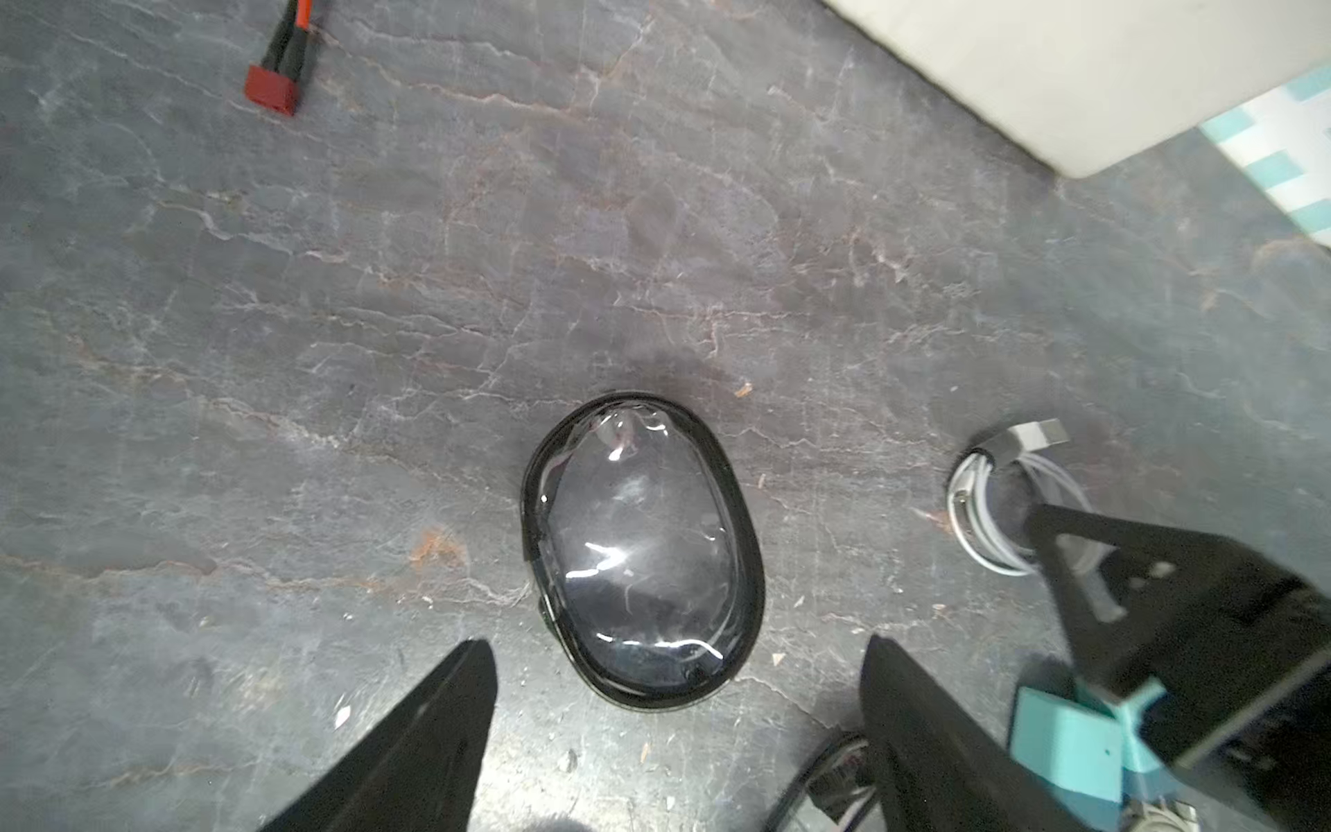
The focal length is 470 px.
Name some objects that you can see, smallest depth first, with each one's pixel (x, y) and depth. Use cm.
- red connector: [272, 84], 17.1 cm
- black cable: [820, 782], 19.5 cm
- teal box: [1076, 749], 21.4 cm
- coiled white USB cable: [972, 523], 24.2 cm

